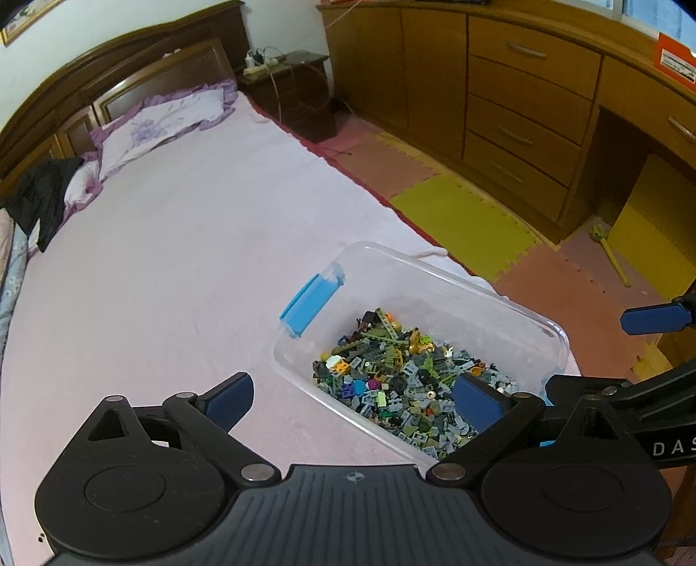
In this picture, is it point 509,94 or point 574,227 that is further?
point 574,227

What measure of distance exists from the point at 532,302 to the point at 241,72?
1.86m

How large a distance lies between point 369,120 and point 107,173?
155.4 centimetres

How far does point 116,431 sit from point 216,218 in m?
0.75

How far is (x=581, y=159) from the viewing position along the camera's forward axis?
0.80 m

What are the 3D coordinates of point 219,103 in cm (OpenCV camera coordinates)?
(-67.1, -94.7, 127.3)

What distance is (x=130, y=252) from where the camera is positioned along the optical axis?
722 mm

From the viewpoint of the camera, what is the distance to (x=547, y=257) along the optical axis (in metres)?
1.12

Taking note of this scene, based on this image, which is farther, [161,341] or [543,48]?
[543,48]

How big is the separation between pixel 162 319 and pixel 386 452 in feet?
1.59

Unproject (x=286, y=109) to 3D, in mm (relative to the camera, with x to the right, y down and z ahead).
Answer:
(-371, -1002, 1489)

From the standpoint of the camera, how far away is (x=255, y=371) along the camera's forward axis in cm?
47.2

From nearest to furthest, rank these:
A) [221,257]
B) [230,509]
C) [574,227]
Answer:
[230,509] → [221,257] → [574,227]

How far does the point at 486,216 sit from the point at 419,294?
1.03 metres

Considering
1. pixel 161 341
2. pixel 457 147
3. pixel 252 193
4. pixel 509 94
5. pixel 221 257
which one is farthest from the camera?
pixel 457 147

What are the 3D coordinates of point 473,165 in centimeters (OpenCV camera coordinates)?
(52.8, -60.1, 131.6)

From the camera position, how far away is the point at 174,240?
709mm

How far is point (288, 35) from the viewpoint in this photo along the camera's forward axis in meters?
1.49

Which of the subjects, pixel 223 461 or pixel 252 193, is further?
pixel 252 193

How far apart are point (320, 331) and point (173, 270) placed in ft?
1.44

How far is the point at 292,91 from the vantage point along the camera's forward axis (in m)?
1.43

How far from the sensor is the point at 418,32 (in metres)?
1.03

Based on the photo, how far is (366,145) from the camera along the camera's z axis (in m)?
1.71
